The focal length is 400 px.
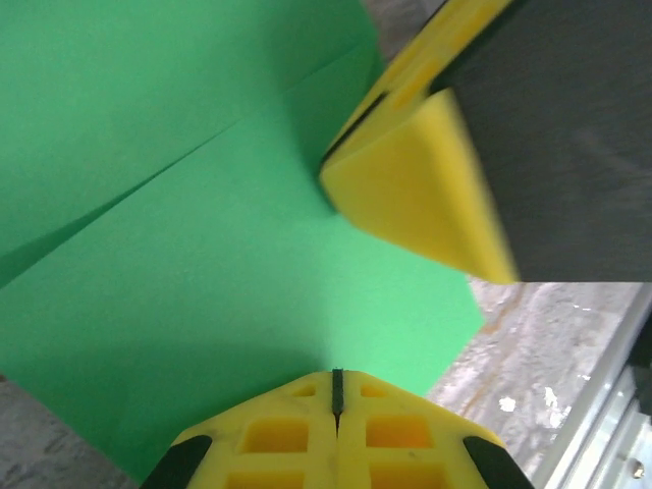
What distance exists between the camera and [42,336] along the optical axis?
0.200 feet

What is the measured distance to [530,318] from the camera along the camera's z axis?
0.495 feet

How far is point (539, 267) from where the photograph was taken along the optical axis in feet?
0.21

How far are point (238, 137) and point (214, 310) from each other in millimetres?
33

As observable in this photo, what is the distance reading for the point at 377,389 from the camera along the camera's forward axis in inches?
3.13

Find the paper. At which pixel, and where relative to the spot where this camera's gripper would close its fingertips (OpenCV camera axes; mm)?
(233,256), offset (-20, -33, -15)

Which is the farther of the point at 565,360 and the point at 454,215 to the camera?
the point at 565,360

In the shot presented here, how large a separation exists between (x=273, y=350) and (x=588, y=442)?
19.9 cm

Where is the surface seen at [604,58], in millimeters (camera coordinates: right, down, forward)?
(31, -21, 45)

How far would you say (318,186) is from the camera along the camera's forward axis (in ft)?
0.29

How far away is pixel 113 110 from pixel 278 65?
0.108 feet

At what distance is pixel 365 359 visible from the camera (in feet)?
0.34

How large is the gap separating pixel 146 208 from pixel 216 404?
0.04m

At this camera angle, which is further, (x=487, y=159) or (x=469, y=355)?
(x=469, y=355)

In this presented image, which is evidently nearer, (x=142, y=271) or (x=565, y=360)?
(x=142, y=271)

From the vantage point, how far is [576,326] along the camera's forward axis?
0.18 m

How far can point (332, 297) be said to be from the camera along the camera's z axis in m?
0.09

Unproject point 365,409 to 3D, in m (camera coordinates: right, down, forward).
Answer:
(0.006, 0.029, 0.071)
